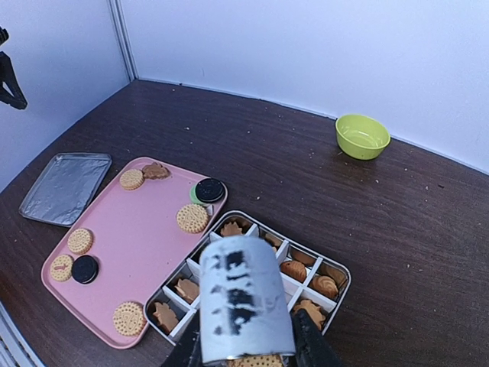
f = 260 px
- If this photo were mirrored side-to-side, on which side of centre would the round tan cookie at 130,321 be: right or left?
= right
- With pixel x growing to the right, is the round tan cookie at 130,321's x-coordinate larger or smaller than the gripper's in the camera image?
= smaller
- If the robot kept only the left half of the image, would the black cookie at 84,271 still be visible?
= yes
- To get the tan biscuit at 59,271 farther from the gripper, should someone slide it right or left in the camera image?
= left
